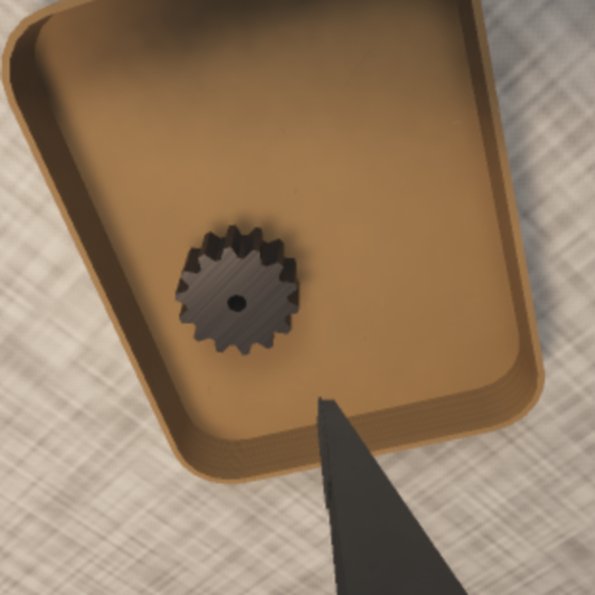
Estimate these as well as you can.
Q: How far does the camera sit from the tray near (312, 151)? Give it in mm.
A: It's about 276 mm away.
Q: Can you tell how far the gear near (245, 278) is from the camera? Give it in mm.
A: It's about 280 mm away.
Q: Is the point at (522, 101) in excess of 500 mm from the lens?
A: no
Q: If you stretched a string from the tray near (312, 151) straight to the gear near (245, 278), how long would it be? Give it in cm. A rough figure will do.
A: I get 6 cm.
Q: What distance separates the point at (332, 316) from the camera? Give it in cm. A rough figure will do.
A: Close to 32 cm.
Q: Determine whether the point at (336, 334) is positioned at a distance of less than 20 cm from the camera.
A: no
